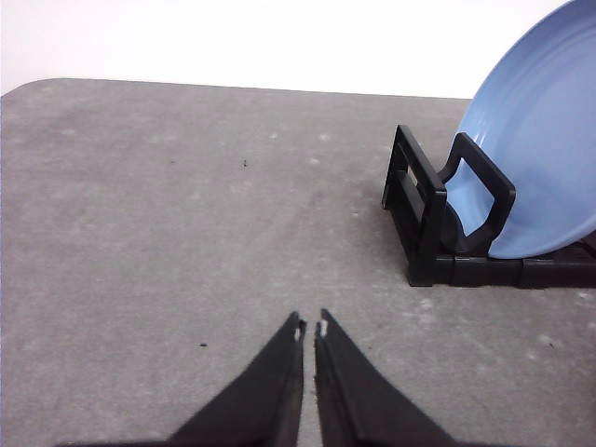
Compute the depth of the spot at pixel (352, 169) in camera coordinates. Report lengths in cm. 47.2cm
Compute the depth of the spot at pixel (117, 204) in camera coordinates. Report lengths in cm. 38.0cm
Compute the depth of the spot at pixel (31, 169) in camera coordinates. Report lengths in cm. 42.5cm
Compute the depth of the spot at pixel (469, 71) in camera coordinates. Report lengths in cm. 70.2cm
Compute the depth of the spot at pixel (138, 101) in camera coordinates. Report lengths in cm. 61.8cm
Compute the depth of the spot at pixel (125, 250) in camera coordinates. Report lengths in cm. 32.6cm
